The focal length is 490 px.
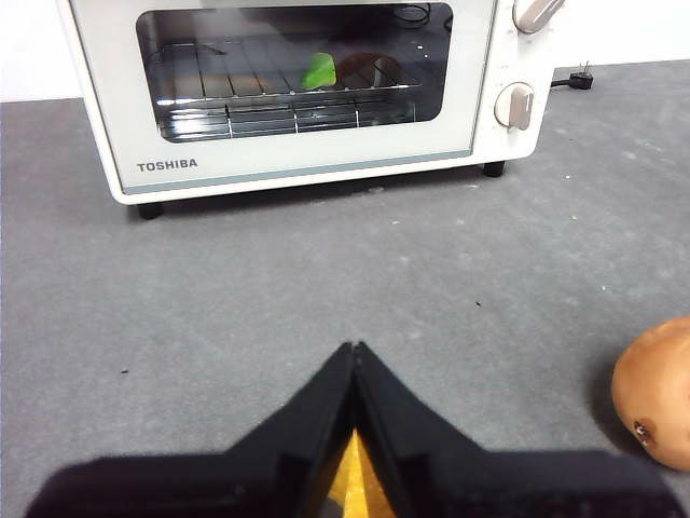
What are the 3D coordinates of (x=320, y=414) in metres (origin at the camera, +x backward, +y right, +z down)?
(-0.091, -0.006, 0.029)

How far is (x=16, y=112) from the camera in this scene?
61.0 centimetres

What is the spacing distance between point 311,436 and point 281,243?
305 millimetres

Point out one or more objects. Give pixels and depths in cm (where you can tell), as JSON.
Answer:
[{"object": "wire rack", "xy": [237, 97]}, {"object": "table", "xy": [270, 291], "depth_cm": 33.3}, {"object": "oven", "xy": [102, 119], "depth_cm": 33.4}, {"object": "tan potato", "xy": [660, 391], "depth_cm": 21.4}]

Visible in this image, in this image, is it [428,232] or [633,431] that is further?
[428,232]

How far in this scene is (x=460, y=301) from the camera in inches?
12.94

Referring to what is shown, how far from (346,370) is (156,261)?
287 millimetres

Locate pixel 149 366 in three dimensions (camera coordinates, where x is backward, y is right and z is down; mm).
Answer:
(-278, -115, 60)

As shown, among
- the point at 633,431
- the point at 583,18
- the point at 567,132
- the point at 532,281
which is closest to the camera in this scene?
the point at 633,431

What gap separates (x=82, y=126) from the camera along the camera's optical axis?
57.2 centimetres

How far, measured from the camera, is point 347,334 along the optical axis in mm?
302

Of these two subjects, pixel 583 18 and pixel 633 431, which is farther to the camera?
pixel 583 18

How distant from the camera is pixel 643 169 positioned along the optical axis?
19.75 inches

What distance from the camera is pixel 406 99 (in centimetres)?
39.6

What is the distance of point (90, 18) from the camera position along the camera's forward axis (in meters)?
0.300

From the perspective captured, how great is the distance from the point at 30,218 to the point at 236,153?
0.600 feet

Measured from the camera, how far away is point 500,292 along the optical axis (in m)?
0.337

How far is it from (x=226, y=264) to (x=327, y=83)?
0.156m
